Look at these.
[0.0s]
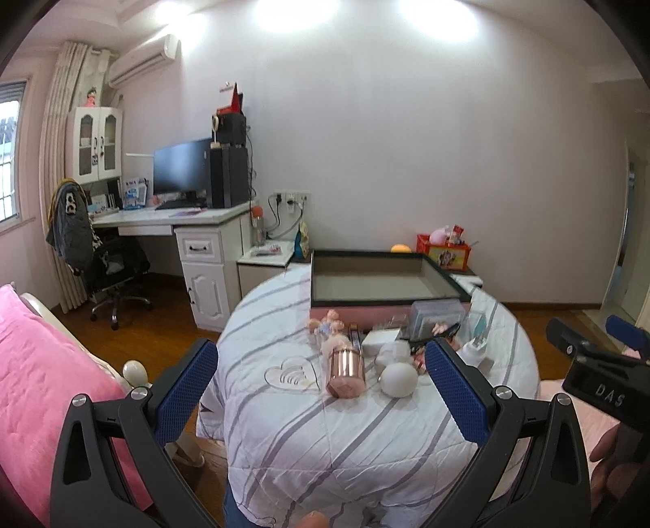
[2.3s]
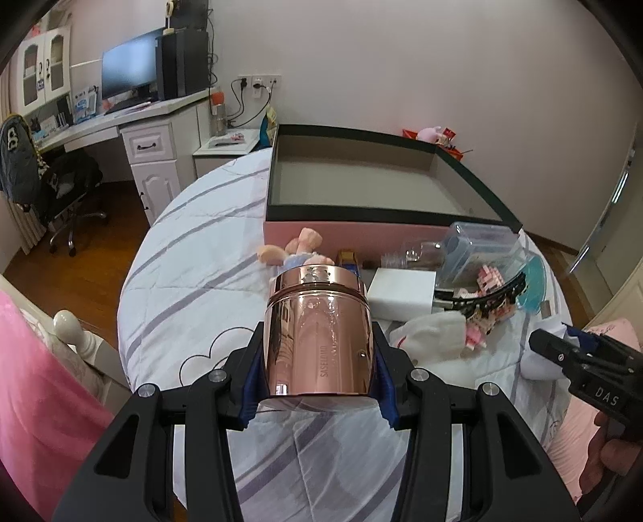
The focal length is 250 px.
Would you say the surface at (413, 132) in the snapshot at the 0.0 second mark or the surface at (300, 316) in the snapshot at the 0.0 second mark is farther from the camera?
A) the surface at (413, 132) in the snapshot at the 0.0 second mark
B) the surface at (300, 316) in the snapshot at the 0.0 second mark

A

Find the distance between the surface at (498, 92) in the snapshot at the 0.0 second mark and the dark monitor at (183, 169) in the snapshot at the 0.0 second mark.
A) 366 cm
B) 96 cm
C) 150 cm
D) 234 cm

D

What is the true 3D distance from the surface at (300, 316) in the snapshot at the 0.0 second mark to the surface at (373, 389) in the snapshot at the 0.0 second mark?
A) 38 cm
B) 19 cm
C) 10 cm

B

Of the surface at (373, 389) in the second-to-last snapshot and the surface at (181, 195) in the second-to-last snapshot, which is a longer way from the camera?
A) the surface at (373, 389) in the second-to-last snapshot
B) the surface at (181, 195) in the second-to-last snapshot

B

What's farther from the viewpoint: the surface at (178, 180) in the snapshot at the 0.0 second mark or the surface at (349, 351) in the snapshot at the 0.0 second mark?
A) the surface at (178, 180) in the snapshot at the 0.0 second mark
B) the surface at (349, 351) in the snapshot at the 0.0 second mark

A

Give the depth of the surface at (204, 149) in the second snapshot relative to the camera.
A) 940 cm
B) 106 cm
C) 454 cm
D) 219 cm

B

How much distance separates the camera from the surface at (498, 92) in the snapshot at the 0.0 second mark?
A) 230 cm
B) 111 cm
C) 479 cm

B

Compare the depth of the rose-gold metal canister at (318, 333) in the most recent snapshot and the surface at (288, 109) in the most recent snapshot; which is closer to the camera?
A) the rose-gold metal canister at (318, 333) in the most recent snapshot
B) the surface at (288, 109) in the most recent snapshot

A

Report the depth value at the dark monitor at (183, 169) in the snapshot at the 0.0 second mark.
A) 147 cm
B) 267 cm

A

